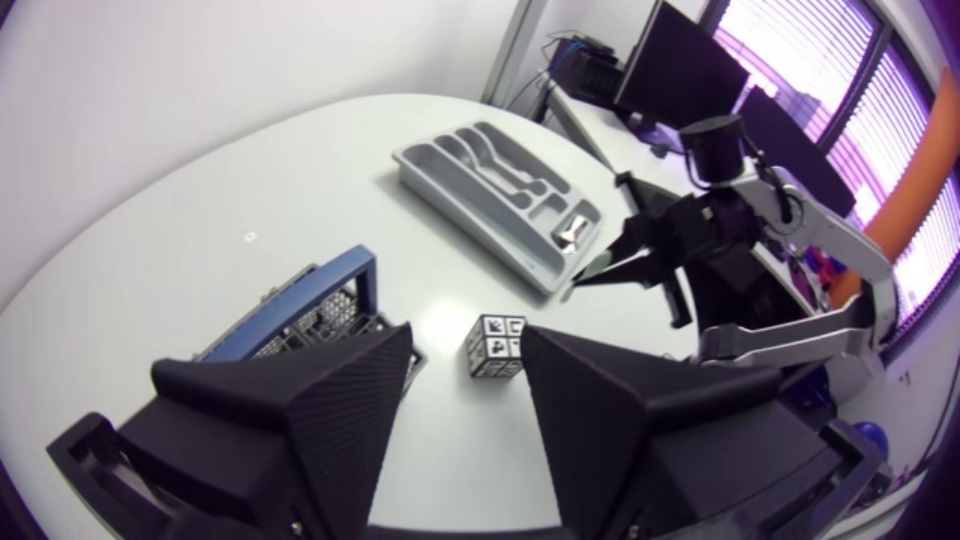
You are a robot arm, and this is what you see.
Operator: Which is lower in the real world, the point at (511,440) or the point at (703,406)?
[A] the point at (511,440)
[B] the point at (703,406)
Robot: [A]
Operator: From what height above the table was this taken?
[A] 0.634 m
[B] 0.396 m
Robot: [B]
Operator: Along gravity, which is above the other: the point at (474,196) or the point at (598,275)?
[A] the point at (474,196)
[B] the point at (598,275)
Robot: [B]
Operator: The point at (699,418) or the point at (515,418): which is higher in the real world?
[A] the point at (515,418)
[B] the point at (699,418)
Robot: [B]
